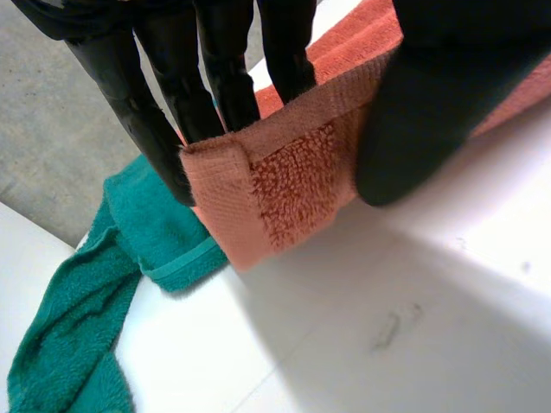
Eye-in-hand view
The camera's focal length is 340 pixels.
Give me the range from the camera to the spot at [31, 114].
Approximately 53 centimetres.

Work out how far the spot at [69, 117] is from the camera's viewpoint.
Approximately 55 centimetres.

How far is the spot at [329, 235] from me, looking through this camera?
Approximately 19 centimetres.

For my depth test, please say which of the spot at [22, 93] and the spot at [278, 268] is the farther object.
The spot at [22, 93].

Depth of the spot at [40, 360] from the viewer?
Approximately 24 centimetres.

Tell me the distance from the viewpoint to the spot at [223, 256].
Approximately 24 centimetres.

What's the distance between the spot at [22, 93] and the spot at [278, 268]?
Approximately 54 centimetres.

